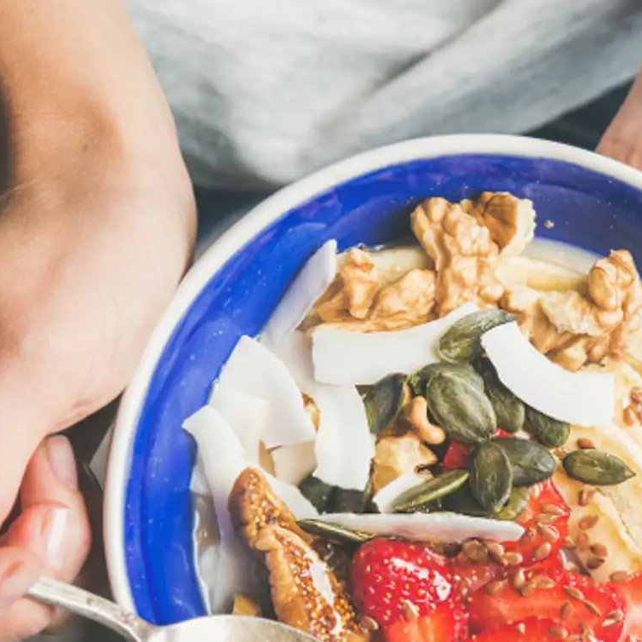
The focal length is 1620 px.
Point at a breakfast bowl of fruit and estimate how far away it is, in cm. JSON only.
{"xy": [491, 509], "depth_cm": 35.6}
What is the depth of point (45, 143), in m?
0.38
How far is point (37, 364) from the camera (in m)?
0.34
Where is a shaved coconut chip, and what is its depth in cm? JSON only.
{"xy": [429, 525], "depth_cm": 35.1}
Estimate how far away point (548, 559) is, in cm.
35.4
